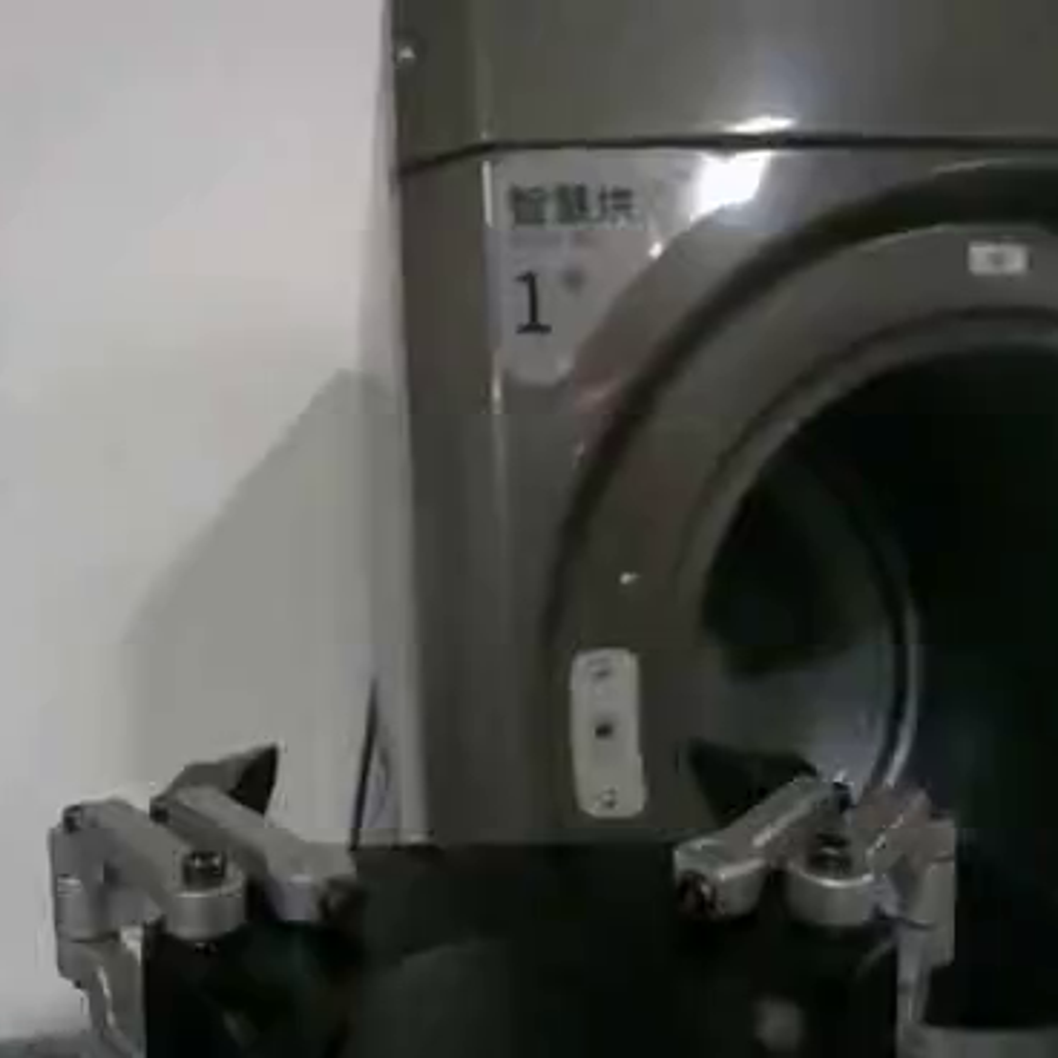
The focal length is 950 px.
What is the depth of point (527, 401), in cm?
47.8
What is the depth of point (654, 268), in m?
0.487
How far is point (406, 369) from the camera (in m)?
0.501
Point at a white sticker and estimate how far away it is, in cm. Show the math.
Pixel: (605, 671)
Endpoints: (602, 650), (610, 816)
Span in pixels = sqrt((610 - 602)^2 + (816 - 650)^2) = 166 px
Real span ≈ 8.4 cm
Distance from the camera = focal length * real span / span in pixels = 950 * 8.4 / 166 = 48.1 cm
